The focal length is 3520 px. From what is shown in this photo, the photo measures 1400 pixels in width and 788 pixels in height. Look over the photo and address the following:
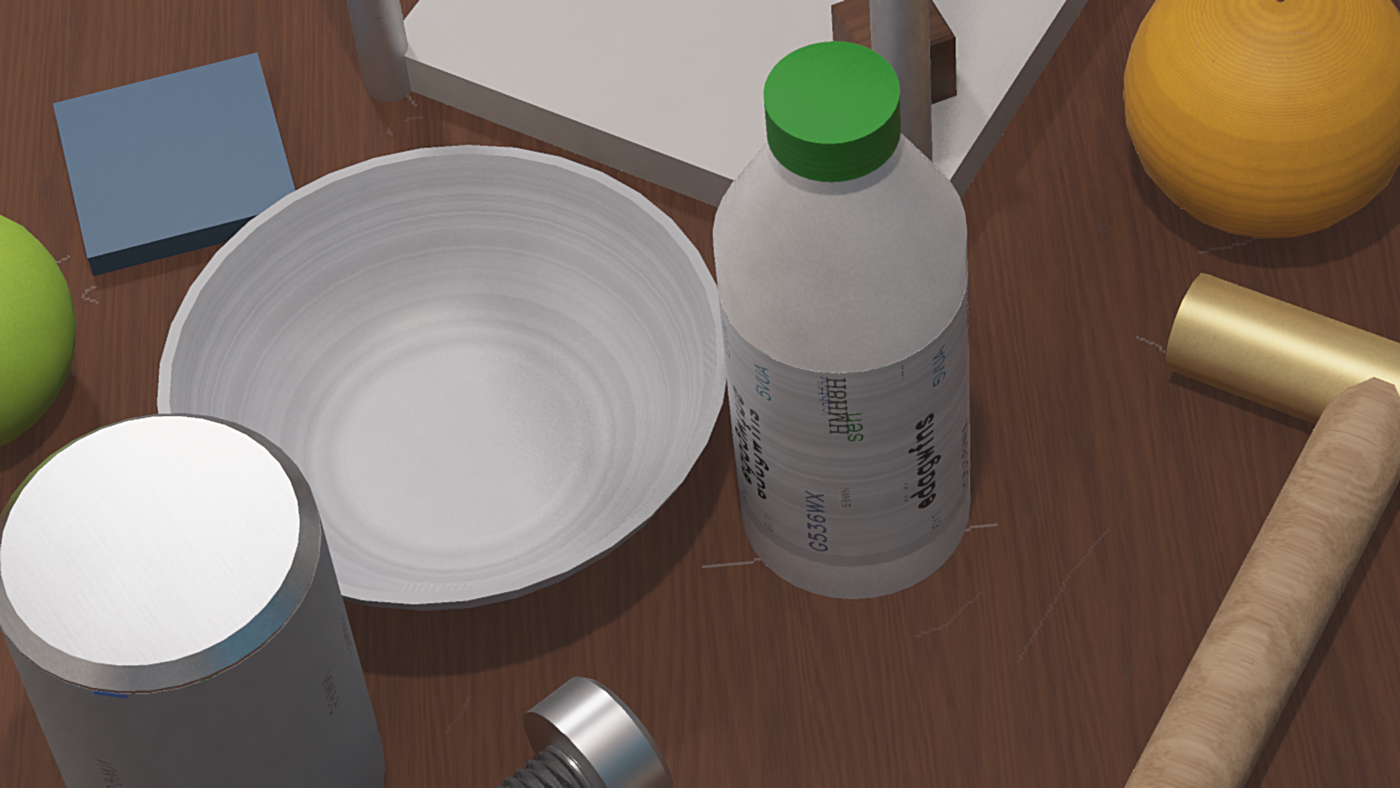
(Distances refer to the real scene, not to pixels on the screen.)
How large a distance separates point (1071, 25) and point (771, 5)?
8.5cm

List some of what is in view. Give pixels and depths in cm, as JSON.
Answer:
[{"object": "tile", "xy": [172, 162], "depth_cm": 97.3}, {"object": "bowl", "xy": [461, 365], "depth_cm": 92.9}]

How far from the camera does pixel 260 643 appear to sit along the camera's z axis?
0.758m

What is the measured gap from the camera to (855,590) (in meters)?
0.878

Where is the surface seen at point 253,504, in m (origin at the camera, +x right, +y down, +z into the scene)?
(-0.098, 0.024, 0.775)

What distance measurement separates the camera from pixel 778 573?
88.6 centimetres

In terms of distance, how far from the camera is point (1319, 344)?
2.905 ft

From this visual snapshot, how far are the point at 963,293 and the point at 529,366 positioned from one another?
0.154 metres

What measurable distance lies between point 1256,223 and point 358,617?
25.2cm

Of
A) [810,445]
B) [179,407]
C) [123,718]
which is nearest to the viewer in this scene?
[123,718]

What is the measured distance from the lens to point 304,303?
0.927 metres

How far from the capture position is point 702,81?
96.8cm

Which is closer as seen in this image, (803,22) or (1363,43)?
(1363,43)

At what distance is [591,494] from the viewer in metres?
0.900

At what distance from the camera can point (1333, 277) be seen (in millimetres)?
931

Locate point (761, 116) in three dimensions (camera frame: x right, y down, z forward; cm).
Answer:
(1.7, -7.6, 95.9)

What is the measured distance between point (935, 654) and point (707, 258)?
0.141m

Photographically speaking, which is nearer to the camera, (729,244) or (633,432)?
(729,244)
